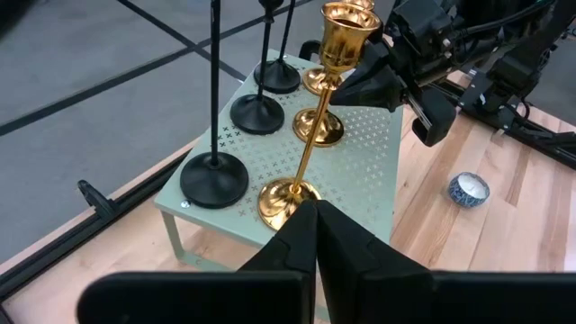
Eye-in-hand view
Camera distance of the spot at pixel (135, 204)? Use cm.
Somewhere near 42.7 centimeters.
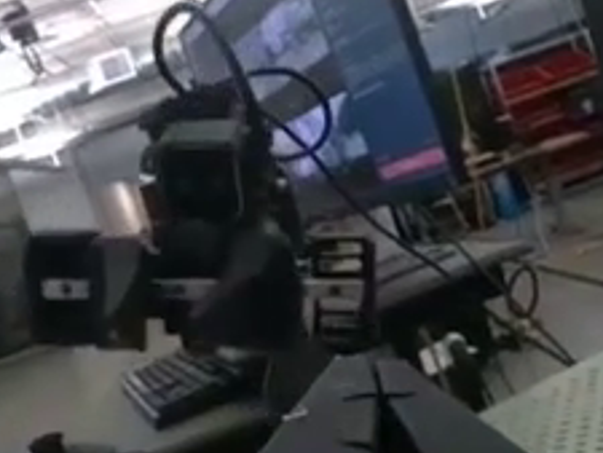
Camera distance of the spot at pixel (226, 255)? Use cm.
Somewhere near 45.9 centimeters.
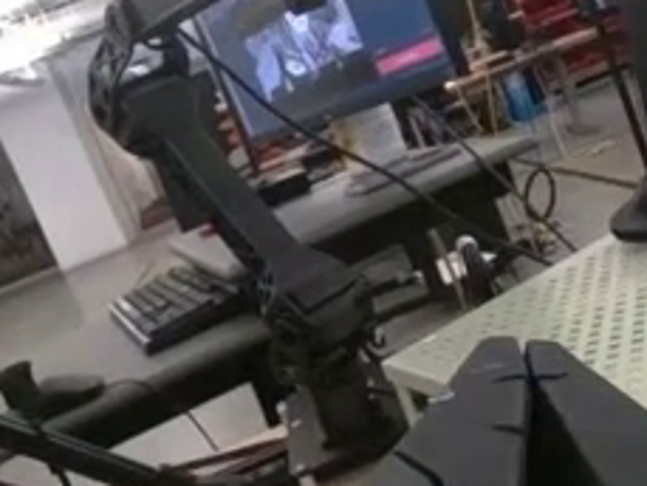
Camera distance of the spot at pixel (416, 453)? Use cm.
Somewhere near 7.5 centimeters.
